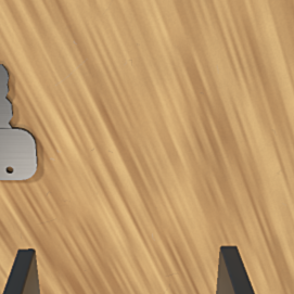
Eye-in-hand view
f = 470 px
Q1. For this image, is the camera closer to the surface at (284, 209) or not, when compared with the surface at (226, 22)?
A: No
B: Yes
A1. A

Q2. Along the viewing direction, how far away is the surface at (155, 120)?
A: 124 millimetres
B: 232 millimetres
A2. B

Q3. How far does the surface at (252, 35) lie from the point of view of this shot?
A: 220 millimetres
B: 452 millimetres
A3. A

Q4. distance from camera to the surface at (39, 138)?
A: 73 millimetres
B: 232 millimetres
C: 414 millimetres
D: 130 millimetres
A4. B

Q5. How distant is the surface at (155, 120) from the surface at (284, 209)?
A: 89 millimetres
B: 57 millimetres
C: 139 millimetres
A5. A

